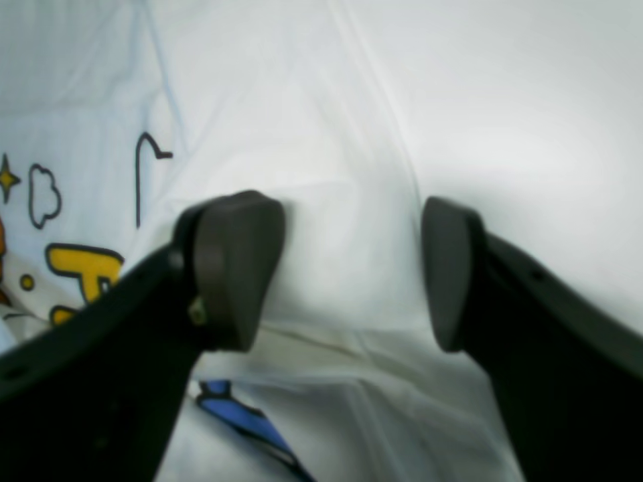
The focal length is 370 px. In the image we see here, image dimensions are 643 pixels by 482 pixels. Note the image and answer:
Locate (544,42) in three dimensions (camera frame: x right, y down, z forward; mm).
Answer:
(78, -69, 124)

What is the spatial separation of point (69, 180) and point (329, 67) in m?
0.166

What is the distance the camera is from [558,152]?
0.124 metres

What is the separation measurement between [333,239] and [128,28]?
0.157 m

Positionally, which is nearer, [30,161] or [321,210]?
[321,210]

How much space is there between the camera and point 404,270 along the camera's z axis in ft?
0.399

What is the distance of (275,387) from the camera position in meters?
0.138

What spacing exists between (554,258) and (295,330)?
9.7 cm

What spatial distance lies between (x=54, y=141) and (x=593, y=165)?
26.8 centimetres

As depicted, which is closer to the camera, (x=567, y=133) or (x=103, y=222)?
(x=567, y=133)

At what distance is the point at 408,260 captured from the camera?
12.1cm

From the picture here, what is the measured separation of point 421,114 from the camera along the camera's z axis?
0.141m

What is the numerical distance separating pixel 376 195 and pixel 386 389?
2.63 inches

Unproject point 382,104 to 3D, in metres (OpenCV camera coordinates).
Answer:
(0.024, -0.053, 0.142)

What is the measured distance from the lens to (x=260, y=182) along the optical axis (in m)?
0.141

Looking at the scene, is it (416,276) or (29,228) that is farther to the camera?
(29,228)

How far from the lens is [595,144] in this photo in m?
0.119

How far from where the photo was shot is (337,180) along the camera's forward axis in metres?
0.133

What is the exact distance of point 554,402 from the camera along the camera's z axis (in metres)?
0.063

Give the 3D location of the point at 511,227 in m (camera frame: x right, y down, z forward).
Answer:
(0.069, -0.005, 0.130)

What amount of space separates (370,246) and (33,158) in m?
0.224
